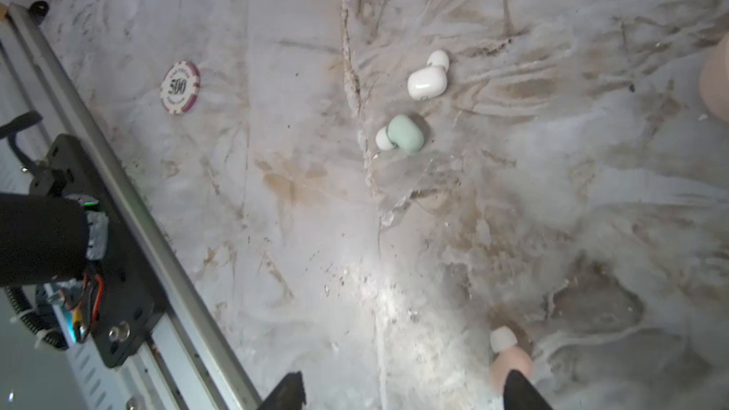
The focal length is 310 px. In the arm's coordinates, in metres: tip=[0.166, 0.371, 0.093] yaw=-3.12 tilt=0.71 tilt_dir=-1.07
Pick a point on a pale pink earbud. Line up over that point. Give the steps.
Pale pink earbud: pixel (509, 358)
Going straight down, the gripper lands at: (453, 334)
Offset right in the picture ~ 0.027 m
Offset up in the picture ~ -0.006 m
Picture right, in the arm's axes = (cos(yaw), sin(yaw)) = (cos(-3.12), sin(-3.12)) = (-1.000, -0.022)
Picture up, in the arm's axes = (-sin(yaw), cos(yaw)) = (0.022, -1.000)
Move = offset right * picture right + offset up * picture up = 0.027 * (-1.000, -0.022) + (-0.006) * (0.022, -1.000) = (-0.027, 0.005) m
Goal = tip + move = (0.166, 0.371) + (-0.027, 0.005) = (0.139, 0.376) m
Distance to move = sqrt((-0.027)**2 + 0.005**2) = 0.027 m
Lined up already (within 0.02 m)? 0.027 >= 0.02, so no
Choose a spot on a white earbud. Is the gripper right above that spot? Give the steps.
White earbud: pixel (427, 80)
Going straight down, the gripper lands at: (453, 334)
Offset right in the picture ~ -0.006 m
Offset up in the picture ~ 0.124 m
Picture right, in the arm's axes = (cos(yaw), sin(yaw)) = (cos(-3.12), sin(-3.12)) = (-1.000, -0.022)
Picture up, in the arm's axes = (-sin(yaw), cos(yaw)) = (0.022, -1.000)
Move = offset right * picture right + offset up * picture up = -0.006 * (-1.000, -0.022) + 0.124 * (0.022, -1.000) = (0.009, -0.124) m
Goal = tip + move = (0.166, 0.371) + (0.009, -0.124) = (0.175, 0.247) m
Distance to move = sqrt(0.009**2 + (-0.124)**2) = 0.124 m
Lined up (within 0.02 m)? 0.124 >= 0.02, so no
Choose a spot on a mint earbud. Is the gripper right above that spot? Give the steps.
Mint earbud: pixel (404, 134)
Going straight down, the gripper lands at: (453, 334)
Offset right in the picture ~ -0.021 m
Offset up in the picture ~ 0.099 m
Picture right, in the arm's axes = (cos(yaw), sin(yaw)) = (cos(-3.12), sin(-3.12)) = (-1.000, -0.022)
Picture up, in the arm's axes = (-sin(yaw), cos(yaw)) = (0.022, -1.000)
Move = offset right * picture right + offset up * picture up = -0.021 * (-1.000, -0.022) + 0.099 * (0.022, -1.000) = (0.023, -0.099) m
Goal = tip + move = (0.166, 0.371) + (0.023, -0.099) = (0.189, 0.272) m
Distance to move = sqrt(0.023**2 + (-0.099)**2) = 0.102 m
Lined up (within 0.02 m)? 0.102 >= 0.02, so no
